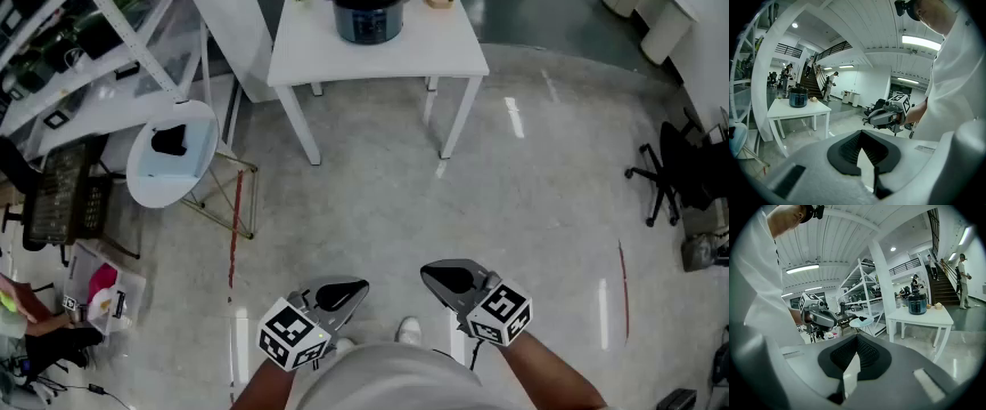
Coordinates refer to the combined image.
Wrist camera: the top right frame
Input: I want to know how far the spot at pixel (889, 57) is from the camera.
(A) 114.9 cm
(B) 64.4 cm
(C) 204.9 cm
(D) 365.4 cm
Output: C
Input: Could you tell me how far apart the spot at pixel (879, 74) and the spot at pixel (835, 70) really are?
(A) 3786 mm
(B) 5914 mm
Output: A
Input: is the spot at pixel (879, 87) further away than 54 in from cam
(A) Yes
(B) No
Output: A
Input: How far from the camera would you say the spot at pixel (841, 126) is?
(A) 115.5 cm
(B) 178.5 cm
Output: B
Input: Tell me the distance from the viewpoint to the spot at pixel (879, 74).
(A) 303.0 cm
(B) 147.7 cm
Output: A
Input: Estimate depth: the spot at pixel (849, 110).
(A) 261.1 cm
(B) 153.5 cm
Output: A
